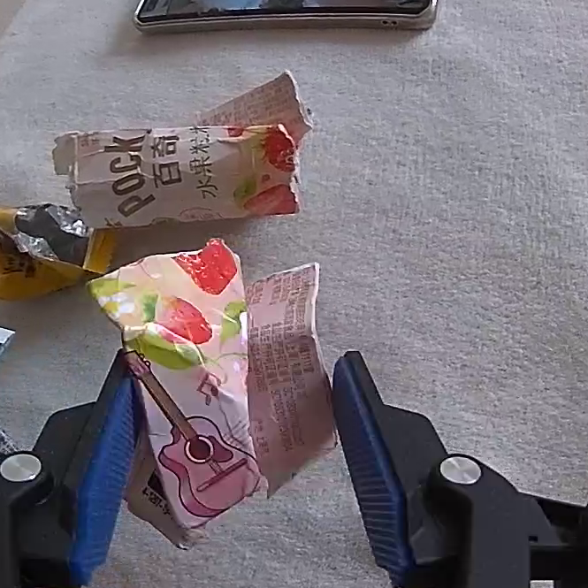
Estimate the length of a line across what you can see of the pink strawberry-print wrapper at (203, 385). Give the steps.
Physical span ≈ 5.9 cm
Edges: (156, 255), (244, 498)
Span in the image = sqrt((244 - 156)^2 + (498 - 255)^2) = 258 px
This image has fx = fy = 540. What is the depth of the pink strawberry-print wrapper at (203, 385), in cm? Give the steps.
Depth = focal length * physical span / span in the image = 540 * 5.9 / 258 = 12.3 cm
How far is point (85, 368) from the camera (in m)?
0.209
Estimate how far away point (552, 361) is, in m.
0.149
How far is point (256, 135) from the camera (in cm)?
18.1
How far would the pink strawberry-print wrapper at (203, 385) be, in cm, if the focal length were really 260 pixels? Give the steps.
Depth = focal length * physical span / span in the image = 260 * 5.9 / 258 = 5.9 cm
